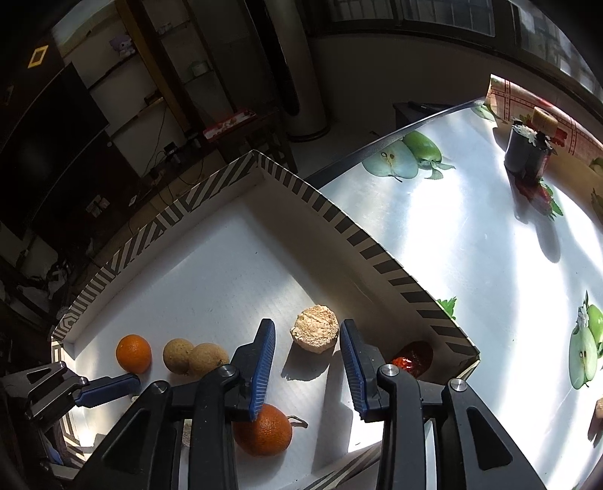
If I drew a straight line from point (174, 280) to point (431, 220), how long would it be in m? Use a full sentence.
The estimated distance from point (431, 220) to point (174, 280) is 0.220 meters.
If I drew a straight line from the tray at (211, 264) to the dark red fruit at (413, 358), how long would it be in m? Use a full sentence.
The estimated distance from the dark red fruit at (413, 358) to the tray at (211, 264) is 0.158 meters.
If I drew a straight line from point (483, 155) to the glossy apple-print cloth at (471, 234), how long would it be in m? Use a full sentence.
The estimated distance from the glossy apple-print cloth at (471, 234) to point (483, 155) is 0.138 meters.
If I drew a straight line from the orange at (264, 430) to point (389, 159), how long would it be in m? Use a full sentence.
The estimated distance from point (389, 159) to the orange at (264, 430) is 0.233 meters.
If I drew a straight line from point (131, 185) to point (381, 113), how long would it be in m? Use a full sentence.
The estimated distance from point (381, 113) to point (131, 185) is 1.960 meters.
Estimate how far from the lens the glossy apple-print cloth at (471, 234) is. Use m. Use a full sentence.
The glossy apple-print cloth at (471, 234) is at a depth of 0.152 meters.
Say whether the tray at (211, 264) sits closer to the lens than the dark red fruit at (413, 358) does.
nope
